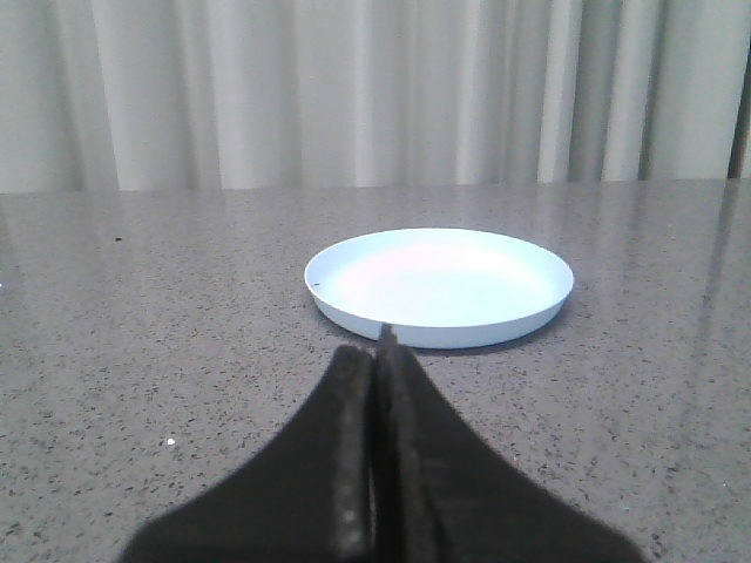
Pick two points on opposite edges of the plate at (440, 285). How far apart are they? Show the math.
Real span: about 17.6 cm
Opposite edges: (308, 288), (572, 288)
Span in pixels = 572 - 308 = 264 px
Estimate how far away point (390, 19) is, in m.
0.68
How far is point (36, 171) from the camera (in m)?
0.74
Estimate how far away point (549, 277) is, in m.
0.41
